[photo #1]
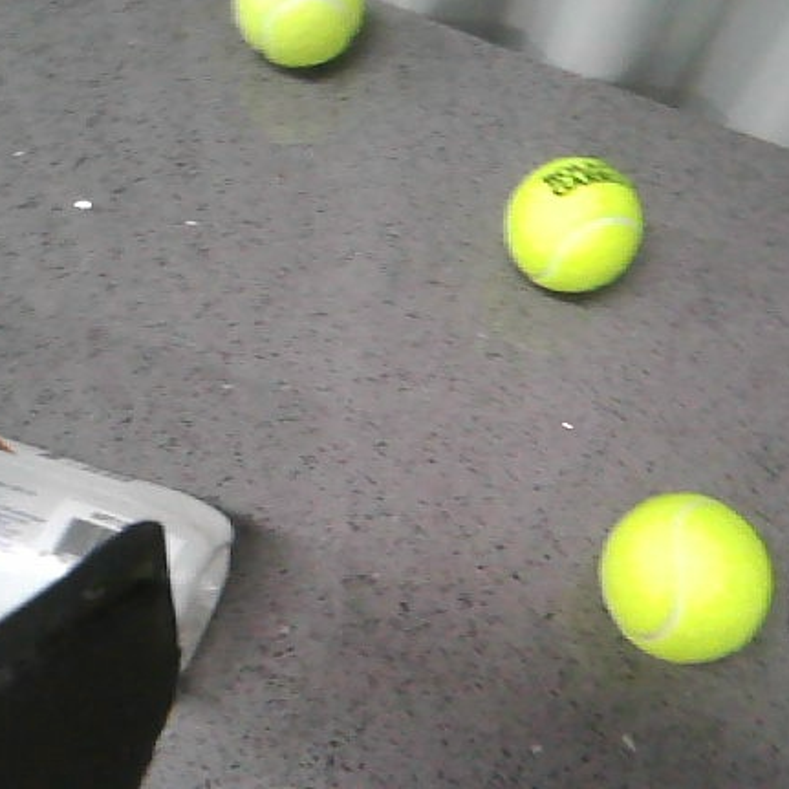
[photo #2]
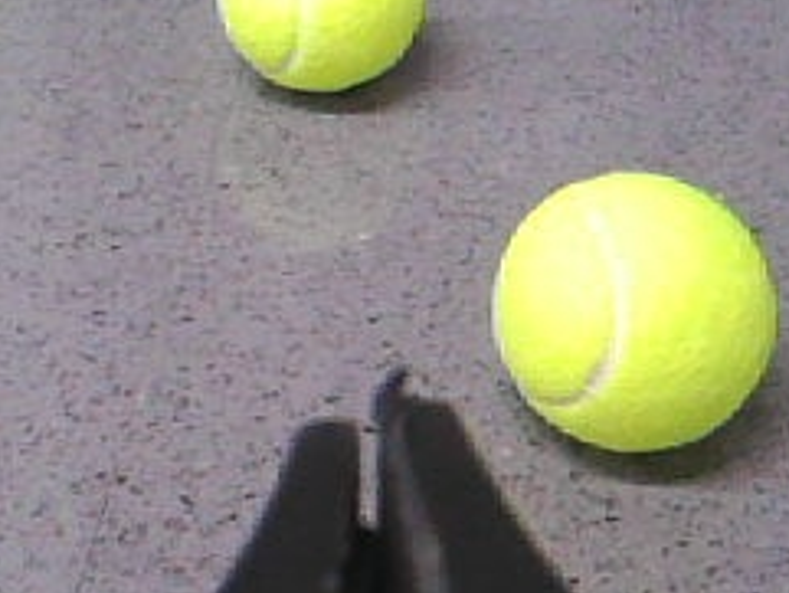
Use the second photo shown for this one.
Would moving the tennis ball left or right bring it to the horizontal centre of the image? left
